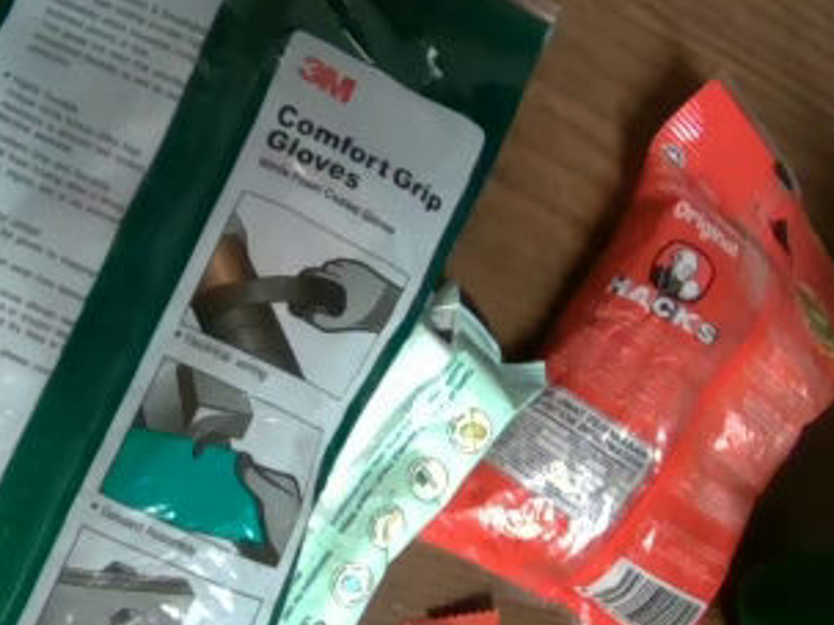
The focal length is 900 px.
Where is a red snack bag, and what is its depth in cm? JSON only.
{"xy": [708, 345], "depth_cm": 26.2}
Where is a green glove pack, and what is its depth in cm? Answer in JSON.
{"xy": [202, 174], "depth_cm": 23.1}
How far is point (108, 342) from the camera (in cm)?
22.9
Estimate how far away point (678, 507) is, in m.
0.273
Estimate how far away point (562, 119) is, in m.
0.288
